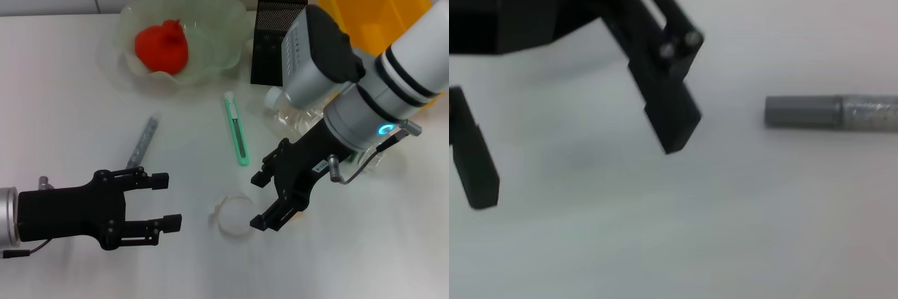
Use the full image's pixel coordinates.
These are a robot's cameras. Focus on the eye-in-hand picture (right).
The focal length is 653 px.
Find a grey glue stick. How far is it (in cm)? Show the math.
Pixel: (843, 110)
Edge pixels: (841, 95), (841, 131)
Size in the image = 131 − 95 = 36 px
True size ≈ 1.5 cm
Distance from the camera = focal length × true size ÷ size in the image = 653 × 1.5 ÷ 36 = 27.2 cm
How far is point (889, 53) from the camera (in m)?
0.311
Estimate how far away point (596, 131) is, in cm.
32.2
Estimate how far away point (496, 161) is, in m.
0.324
